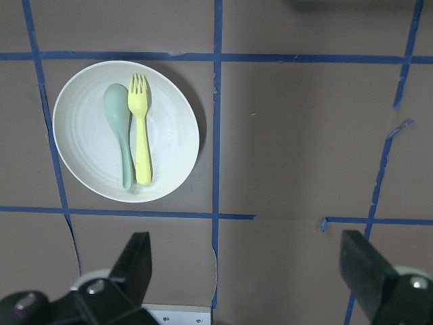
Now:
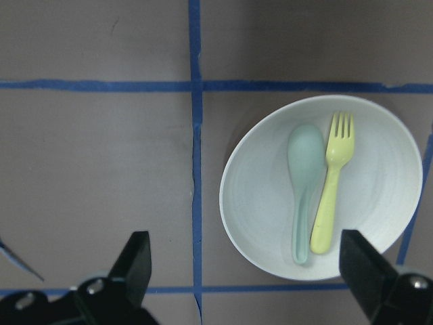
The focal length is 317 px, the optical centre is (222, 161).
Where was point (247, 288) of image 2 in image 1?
[103, 213]
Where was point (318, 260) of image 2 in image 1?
[143, 190]
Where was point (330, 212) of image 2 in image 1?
[143, 151]
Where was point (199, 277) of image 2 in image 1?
[65, 201]
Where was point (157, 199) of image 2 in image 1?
[24, 139]
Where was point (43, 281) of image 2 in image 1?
out of view
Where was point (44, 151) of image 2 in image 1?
out of view
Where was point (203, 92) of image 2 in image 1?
[42, 60]
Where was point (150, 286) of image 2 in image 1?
[31, 207]
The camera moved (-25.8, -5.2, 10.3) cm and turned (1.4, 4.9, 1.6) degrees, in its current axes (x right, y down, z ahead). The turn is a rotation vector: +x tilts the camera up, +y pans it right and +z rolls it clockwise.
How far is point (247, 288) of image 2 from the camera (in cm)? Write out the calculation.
In image 1: (103, 213)
Lens distortion: small
With the camera's turn undone = (103, 213) rotated by (-1.4, -4.9, -1.6) degrees = (72, 227)
Disparity in x = 72 - 247 = -175 px
Pixels from centre = 72 - 222 = -150 px
Depth = (focal length * move right - pixels from centre * move ahead) / disparity = (317 * (-25.8) - (-150) * 10.3) / (-175) = (-8178.6 - (-1545)) / (-175) = -6633.6 / (-175) = 37.9 cm
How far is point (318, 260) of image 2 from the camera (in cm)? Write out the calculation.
In image 1: (143, 190)
Lens distortion: small
With the camera's turn undone = (143, 190) rotated by (-1.4, -4.9, -1.6) degrees = (114, 201)
Disparity in x = 114 - 318 = -204 px
Pixels from centre = 114 - 222 = -108 px
Depth = (focal length * move right - pixels from centre * move ahead) / disparity = (317 * (-25.8) - (-108) * 10.3) / (-204) = (-8178.6 - (-1112.4)) / (-204) = -7066.2 / (-204) = 34.6 cm
